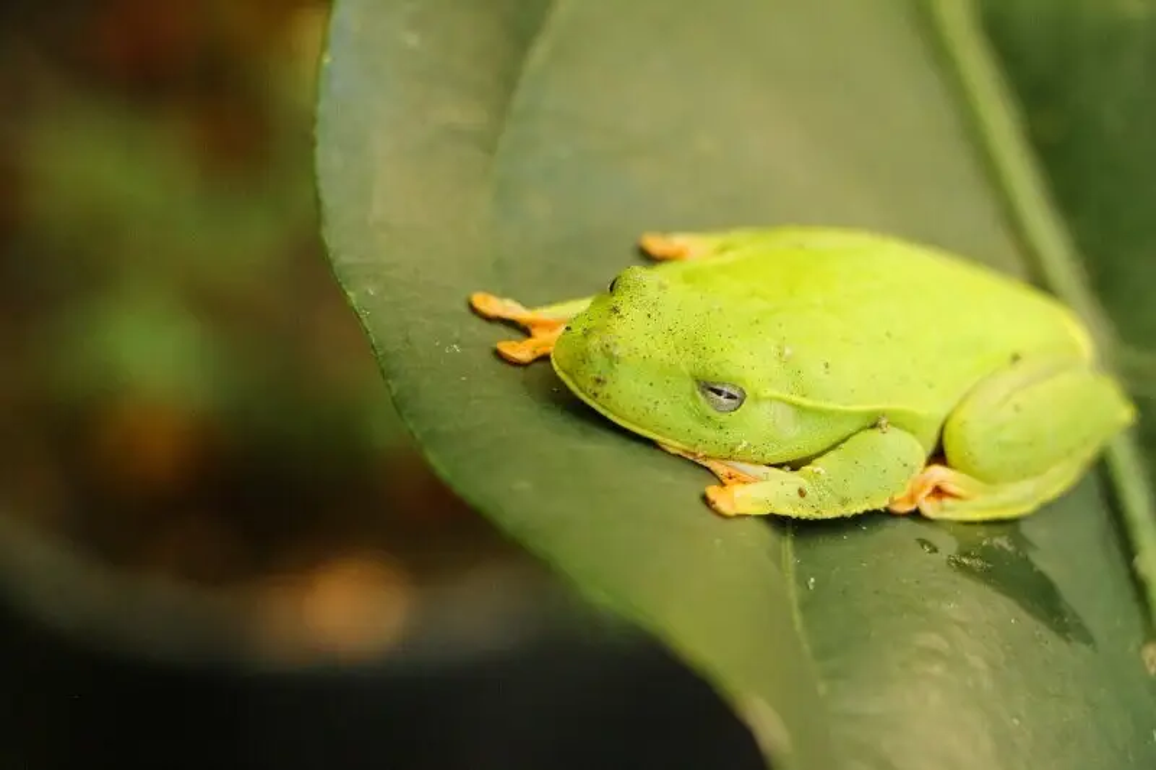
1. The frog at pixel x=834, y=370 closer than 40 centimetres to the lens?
yep
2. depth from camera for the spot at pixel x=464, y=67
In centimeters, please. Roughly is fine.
about 16 centimetres
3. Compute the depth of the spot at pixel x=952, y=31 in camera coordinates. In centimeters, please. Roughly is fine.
about 19 centimetres
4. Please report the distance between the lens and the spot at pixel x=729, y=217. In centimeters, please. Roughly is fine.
about 18 centimetres
